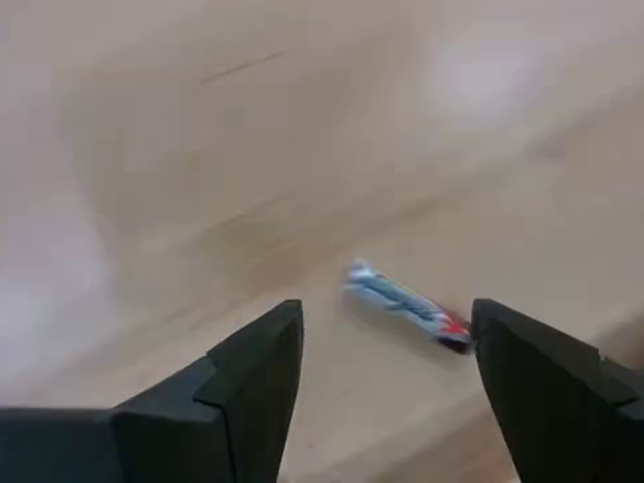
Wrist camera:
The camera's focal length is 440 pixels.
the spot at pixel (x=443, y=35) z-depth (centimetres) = 11
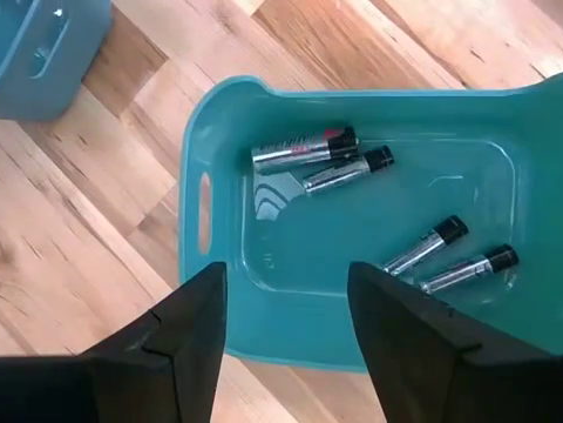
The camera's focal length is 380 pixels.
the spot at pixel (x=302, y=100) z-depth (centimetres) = 15
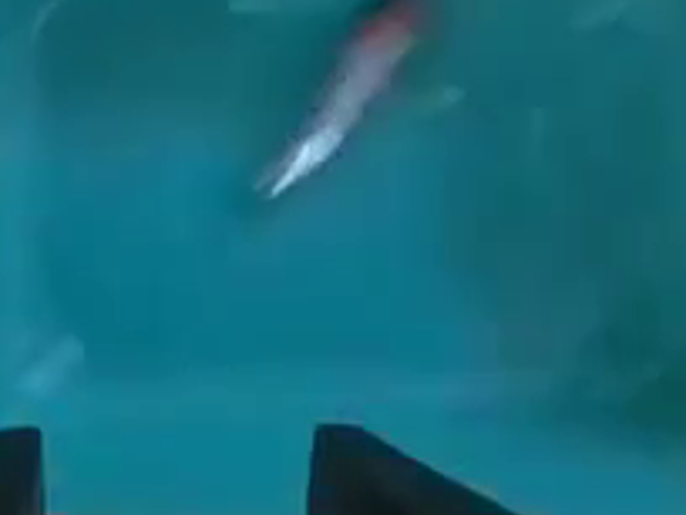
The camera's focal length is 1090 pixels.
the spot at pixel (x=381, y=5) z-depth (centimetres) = 21
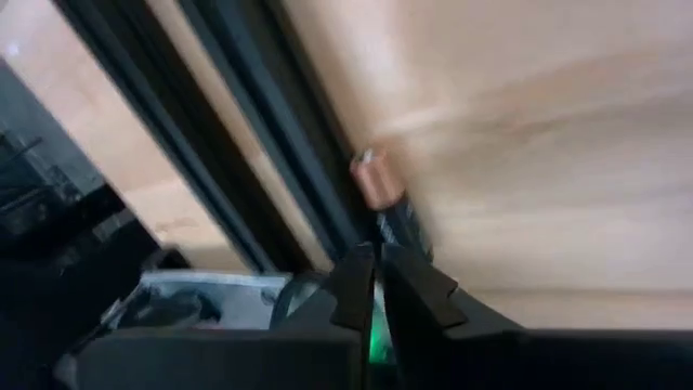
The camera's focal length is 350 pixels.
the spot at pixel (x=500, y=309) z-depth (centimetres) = 14
